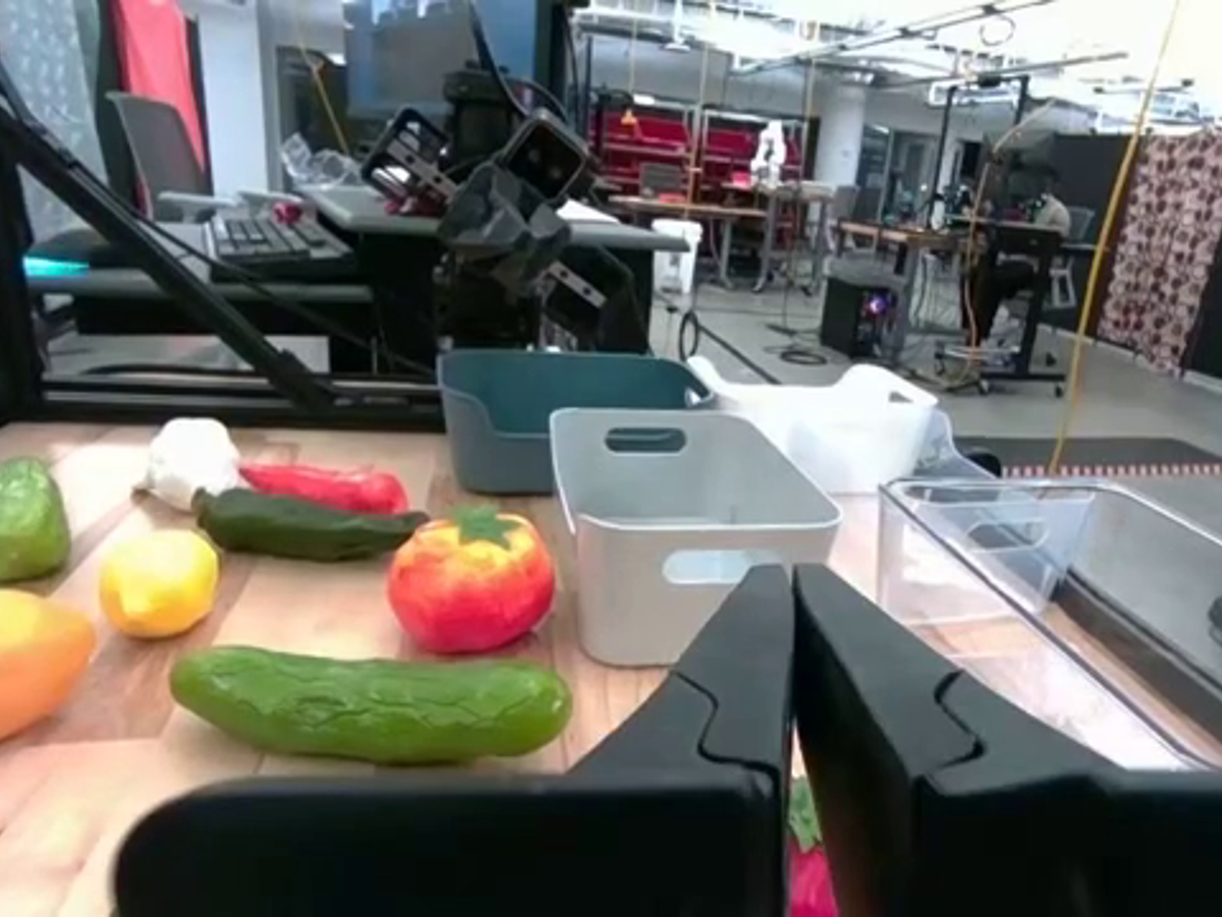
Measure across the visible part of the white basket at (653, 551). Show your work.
True size ≈ 12.8 cm
Edge pixels: (574, 537), (833, 537)
Size in the image = 833 - 574 = 259 px
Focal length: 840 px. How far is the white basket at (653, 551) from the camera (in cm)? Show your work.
Distance = focal length · true size / size in the image = 840 · 12.8 / 259 = 41.5 cm
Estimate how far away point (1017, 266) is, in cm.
430.3
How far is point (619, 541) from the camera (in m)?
0.387
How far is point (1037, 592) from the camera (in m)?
0.522
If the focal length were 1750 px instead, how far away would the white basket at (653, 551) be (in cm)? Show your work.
Distance = focal length · true size / size in the image = 1750 · 12.8 / 259 = 86.5 cm
